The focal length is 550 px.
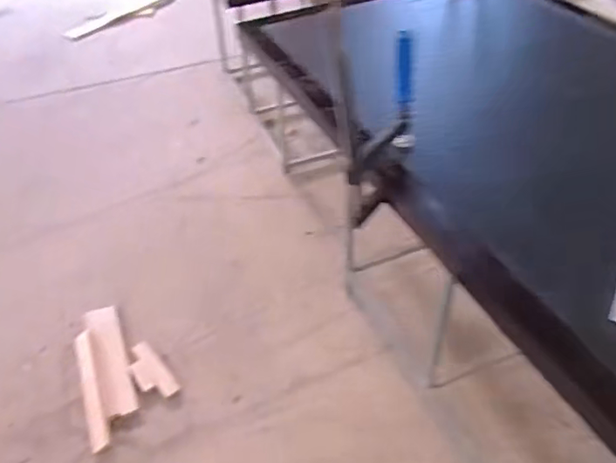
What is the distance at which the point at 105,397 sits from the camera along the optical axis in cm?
165.7

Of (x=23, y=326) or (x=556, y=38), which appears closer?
(x=556, y=38)

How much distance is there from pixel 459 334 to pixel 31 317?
4.902ft

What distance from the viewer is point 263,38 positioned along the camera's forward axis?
1.283 meters

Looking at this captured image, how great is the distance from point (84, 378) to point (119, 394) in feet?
0.497

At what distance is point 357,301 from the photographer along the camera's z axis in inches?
72.48

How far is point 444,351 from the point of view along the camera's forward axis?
182.0 centimetres

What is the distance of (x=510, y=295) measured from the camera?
26.57 inches

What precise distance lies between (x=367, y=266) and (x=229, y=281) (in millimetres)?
524

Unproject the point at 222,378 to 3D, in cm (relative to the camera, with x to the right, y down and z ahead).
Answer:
(-26.7, 46.2, 171.7)

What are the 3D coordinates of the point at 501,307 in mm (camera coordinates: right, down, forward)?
(245, 97, 691)

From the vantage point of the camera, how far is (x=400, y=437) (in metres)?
1.482

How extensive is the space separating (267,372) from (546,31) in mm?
1237

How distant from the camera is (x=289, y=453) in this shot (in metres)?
1.531

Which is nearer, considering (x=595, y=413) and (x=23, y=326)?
(x=595, y=413)

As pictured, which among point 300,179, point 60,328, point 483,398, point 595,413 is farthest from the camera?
point 300,179

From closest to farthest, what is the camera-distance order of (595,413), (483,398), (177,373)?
(595,413) → (483,398) → (177,373)

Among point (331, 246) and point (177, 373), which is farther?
point (331, 246)

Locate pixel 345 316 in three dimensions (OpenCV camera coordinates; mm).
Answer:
(126, 283, 1815)

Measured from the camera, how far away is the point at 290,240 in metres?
2.101

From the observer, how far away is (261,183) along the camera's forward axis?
2.458 metres

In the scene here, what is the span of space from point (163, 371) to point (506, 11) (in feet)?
4.704

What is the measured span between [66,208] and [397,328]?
4.734 feet
